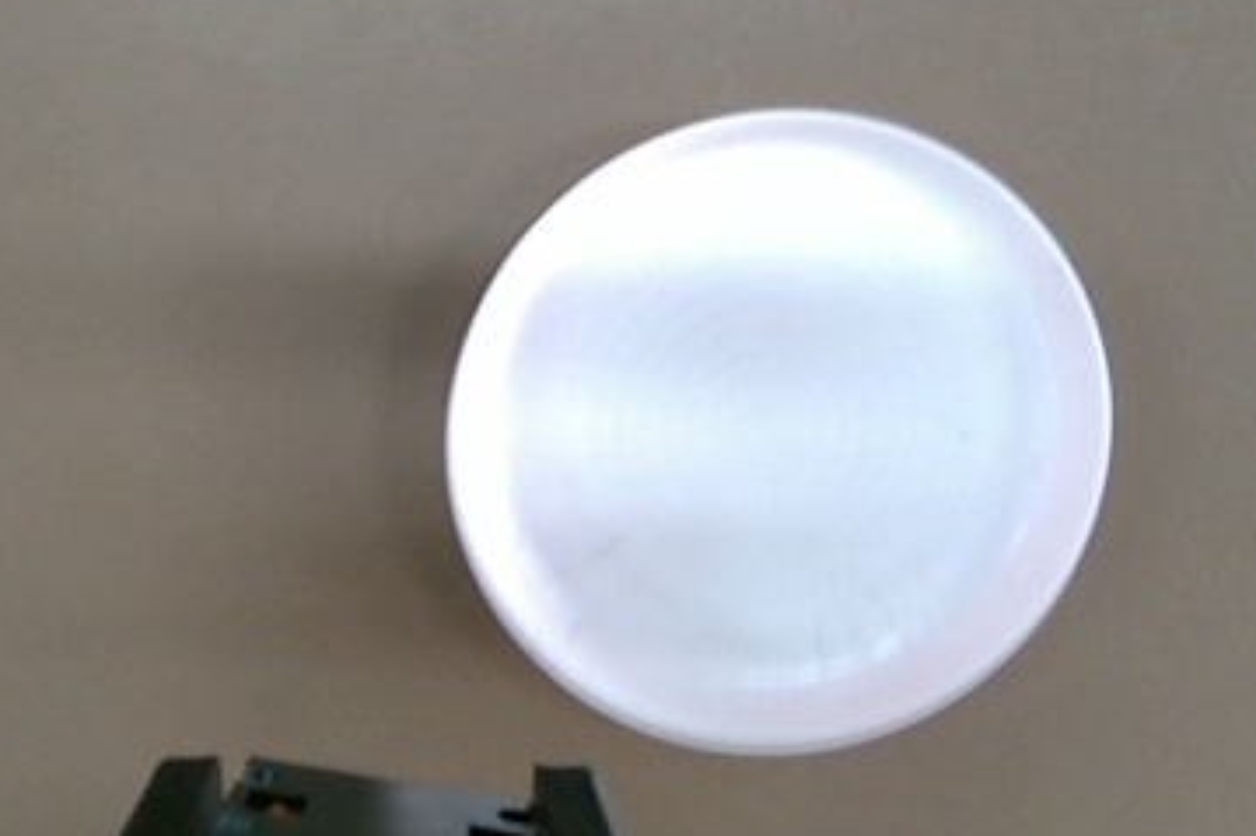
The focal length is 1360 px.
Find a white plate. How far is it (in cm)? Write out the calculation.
Position in the image: (785, 407)
Edge pixels: (449, 431), (1107, 431)
Size in the image = 1107 - 449 = 658 px
Real size ≈ 18.3 cm
Depth = focal length × real size / size in the image = 1360 × 18.3 / 658 = 37.8 cm
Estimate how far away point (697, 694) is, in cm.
40.7
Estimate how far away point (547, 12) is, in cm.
37.7
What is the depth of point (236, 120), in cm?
38.5
